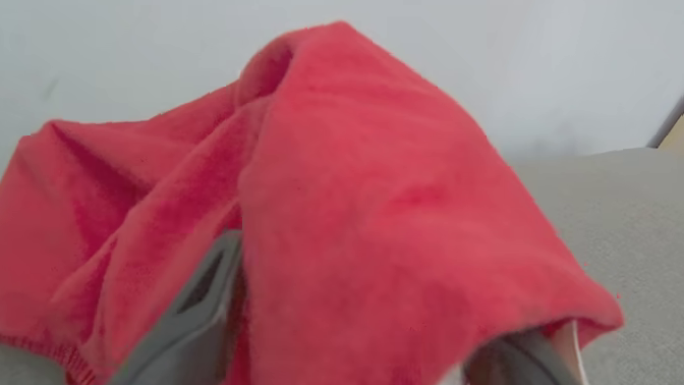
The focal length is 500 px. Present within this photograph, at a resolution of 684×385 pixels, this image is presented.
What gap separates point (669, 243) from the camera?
0.35 metres

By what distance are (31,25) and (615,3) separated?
2.051 ft

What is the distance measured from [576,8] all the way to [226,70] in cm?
42.2

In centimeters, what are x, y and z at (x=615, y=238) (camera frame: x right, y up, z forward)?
(18.7, -3.2, 33.3)

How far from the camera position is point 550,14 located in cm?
56.5

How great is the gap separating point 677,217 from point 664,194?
4.5 centimetres

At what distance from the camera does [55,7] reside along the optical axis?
0.32m

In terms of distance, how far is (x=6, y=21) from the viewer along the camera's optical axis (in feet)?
1.02

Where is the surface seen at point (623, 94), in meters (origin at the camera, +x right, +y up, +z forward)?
(0.446, 0.157, 0.780)

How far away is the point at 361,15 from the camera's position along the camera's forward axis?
17.41 inches

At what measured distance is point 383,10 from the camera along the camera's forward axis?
1.474 ft

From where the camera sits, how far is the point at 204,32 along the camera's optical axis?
0.38 m

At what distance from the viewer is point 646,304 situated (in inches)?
10.90

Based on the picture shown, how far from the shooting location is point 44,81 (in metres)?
0.34

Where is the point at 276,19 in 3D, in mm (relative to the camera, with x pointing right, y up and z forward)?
(-54, 138, 405)
